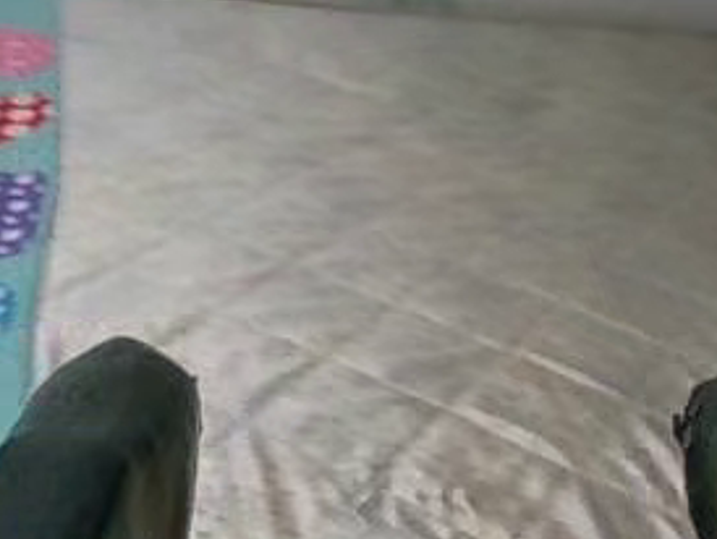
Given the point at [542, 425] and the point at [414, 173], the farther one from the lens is the point at [414, 173].
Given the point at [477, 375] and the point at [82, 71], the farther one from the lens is the point at [82, 71].
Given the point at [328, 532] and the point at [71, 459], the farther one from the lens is the point at [328, 532].
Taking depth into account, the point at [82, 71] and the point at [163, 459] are 113 centimetres apart.
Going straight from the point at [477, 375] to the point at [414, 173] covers 33 centimetres.
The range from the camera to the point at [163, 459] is 8 centimetres.
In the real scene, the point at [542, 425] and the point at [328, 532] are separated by 20 centimetres, point to point.
